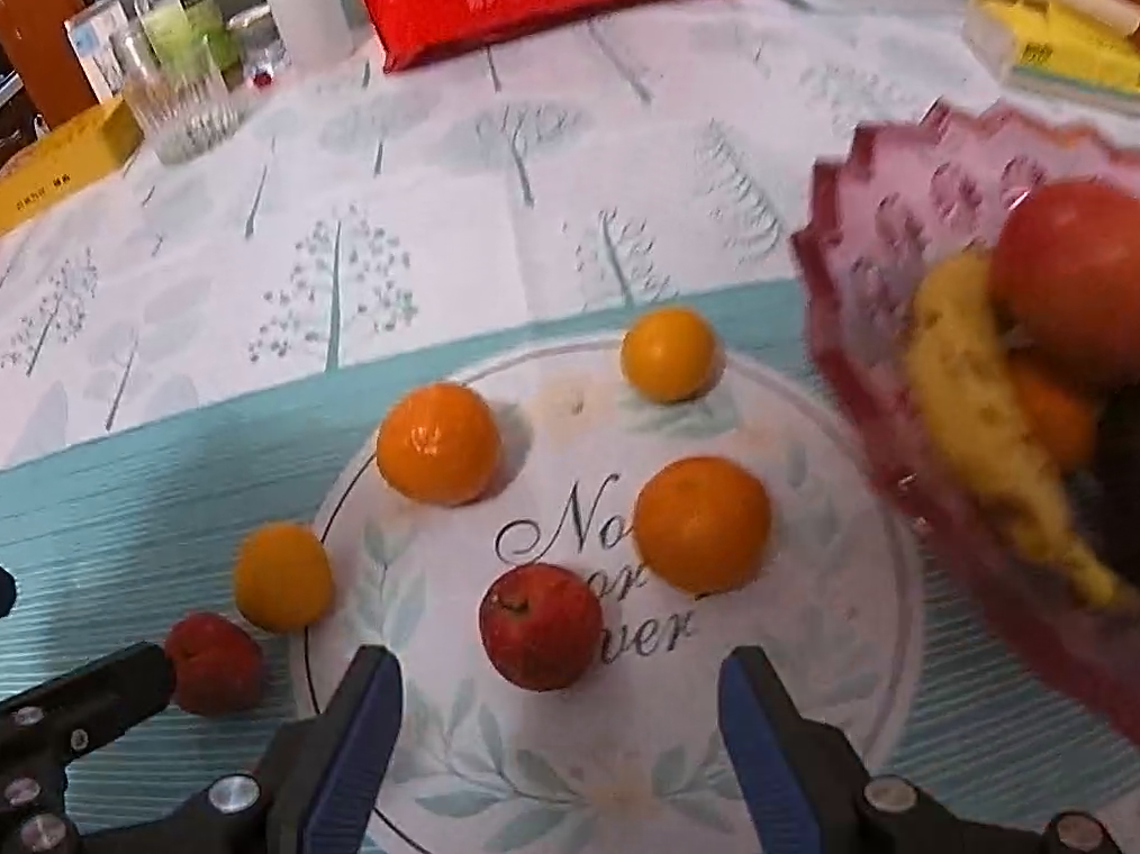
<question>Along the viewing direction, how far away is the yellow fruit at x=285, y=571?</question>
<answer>19.5 cm</answer>
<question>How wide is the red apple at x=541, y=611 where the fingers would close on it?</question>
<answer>3.3 cm</answer>
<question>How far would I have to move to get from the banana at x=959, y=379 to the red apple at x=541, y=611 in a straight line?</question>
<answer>12.7 cm</answer>
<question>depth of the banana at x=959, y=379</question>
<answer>15.7 cm</answer>
